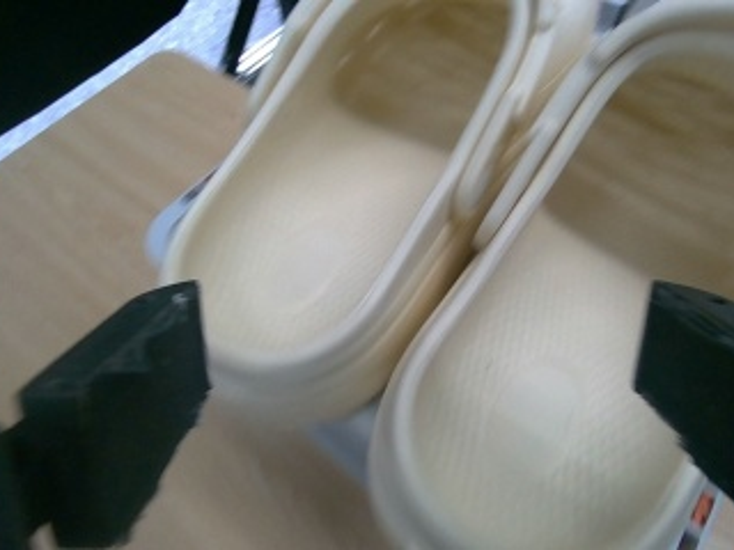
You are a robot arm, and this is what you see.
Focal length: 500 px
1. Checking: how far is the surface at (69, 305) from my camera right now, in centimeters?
About 40.2 centimeters
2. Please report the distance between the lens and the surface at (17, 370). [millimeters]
About 378 millimeters
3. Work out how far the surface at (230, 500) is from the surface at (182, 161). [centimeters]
About 30.4 centimeters
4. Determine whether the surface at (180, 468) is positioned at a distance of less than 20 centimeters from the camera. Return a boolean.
False
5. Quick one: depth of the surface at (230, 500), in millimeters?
About 328 millimeters
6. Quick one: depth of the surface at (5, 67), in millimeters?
About 927 millimeters
